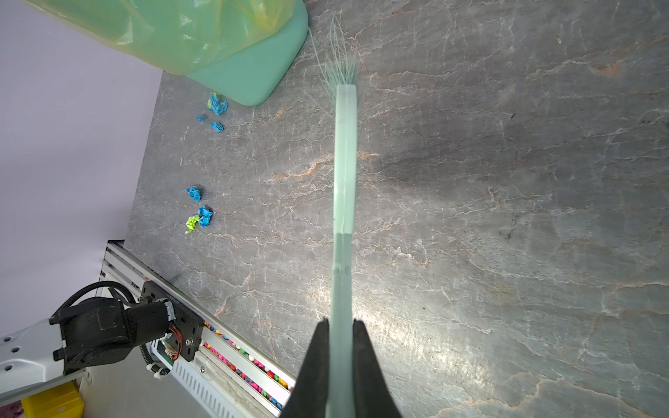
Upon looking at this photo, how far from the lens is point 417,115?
0.926 feet

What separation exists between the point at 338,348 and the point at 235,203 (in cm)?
38.0

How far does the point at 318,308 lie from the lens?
315mm

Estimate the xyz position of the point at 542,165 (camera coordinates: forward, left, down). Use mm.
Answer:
(224, -195, -32)

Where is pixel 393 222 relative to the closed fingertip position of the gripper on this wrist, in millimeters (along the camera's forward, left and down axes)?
(187, -68, -27)

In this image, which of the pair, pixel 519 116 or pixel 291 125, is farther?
pixel 291 125

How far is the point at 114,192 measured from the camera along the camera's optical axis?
59.9cm

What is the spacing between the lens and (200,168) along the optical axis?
467mm

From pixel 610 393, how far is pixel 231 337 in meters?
0.45

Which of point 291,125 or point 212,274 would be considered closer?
point 291,125

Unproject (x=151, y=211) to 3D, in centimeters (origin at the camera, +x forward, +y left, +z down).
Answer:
(53.4, 42.6, 2.3)

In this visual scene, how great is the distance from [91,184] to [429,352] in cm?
78.2

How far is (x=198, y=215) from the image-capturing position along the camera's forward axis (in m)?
0.44

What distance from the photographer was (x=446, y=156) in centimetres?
26.3

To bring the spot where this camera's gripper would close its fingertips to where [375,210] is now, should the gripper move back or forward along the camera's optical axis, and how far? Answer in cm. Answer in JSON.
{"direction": "forward", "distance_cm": 19.9}

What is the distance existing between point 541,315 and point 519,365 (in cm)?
4.8

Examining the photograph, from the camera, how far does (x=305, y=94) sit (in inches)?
14.36

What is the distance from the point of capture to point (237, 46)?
0.987ft

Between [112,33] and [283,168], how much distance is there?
0.738 ft

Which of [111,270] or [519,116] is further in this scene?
[111,270]

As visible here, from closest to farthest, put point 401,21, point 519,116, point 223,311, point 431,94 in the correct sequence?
point 519,116
point 431,94
point 401,21
point 223,311

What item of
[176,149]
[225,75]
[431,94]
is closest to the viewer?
[431,94]

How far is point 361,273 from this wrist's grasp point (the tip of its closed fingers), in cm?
20.4

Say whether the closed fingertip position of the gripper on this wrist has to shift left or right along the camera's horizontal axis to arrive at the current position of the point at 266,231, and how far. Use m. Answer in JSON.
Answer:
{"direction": "left", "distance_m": 0.113}

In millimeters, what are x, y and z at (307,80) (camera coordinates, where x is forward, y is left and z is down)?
(365, 48, -175)

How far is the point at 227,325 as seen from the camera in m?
0.39

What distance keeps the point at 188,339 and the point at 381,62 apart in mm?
522
